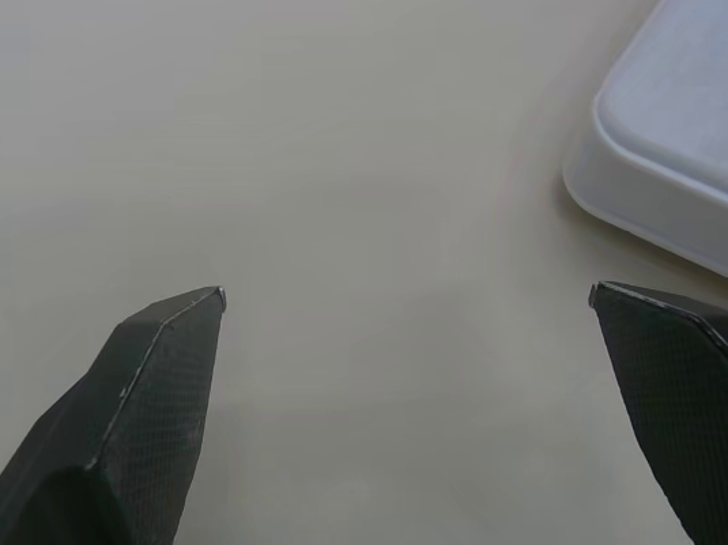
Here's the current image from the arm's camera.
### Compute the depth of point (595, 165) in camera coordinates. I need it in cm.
13.1 cm

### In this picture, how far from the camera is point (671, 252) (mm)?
140 mm

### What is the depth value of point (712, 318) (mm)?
73 mm

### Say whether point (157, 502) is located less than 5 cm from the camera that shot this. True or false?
false

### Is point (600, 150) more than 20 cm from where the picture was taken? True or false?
false

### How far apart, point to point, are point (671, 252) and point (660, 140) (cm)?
3.1 cm

